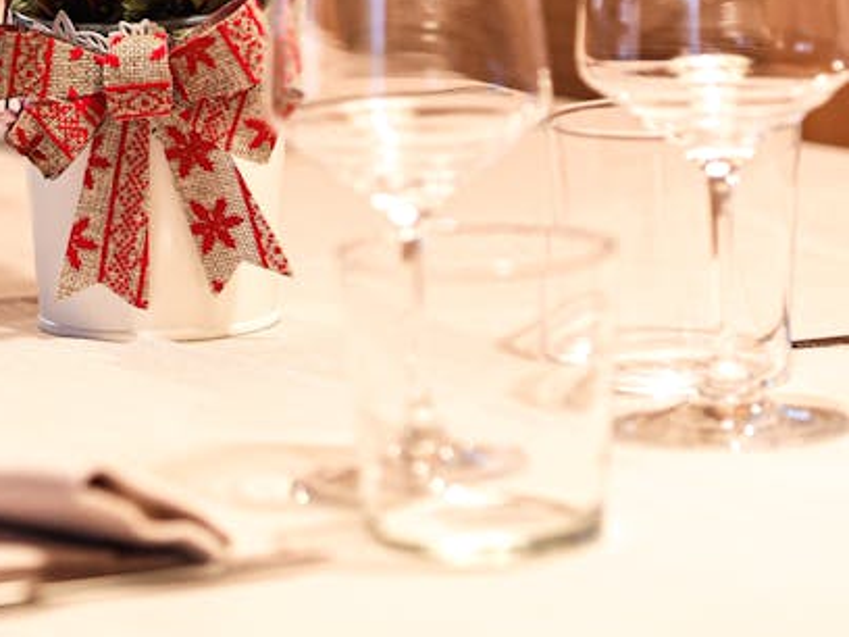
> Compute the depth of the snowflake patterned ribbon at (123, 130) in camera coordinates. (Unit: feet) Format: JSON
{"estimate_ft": 5}
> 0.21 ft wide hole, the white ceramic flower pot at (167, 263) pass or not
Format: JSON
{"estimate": false}
